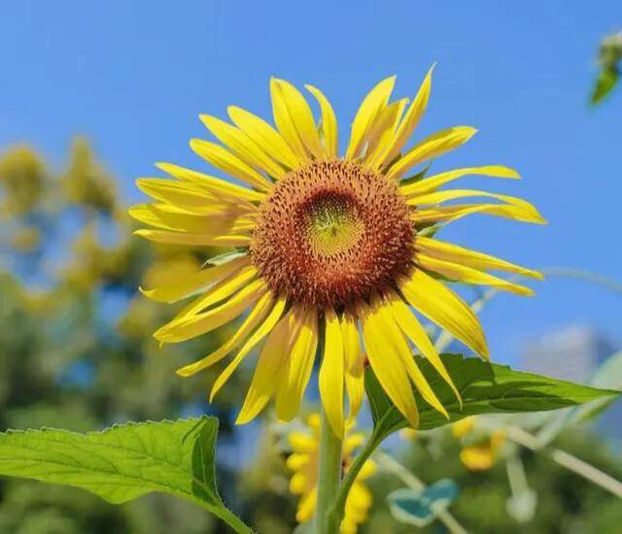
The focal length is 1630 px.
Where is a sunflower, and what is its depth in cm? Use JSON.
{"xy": [326, 250], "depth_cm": 68.0}
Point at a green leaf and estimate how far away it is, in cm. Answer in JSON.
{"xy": [478, 393], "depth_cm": 59.4}
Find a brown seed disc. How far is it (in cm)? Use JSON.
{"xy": [332, 234], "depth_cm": 69.1}
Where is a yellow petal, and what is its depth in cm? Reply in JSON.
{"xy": [477, 209], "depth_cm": 63.3}
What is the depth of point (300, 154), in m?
0.676
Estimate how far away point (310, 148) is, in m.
0.673
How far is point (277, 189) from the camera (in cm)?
67.2
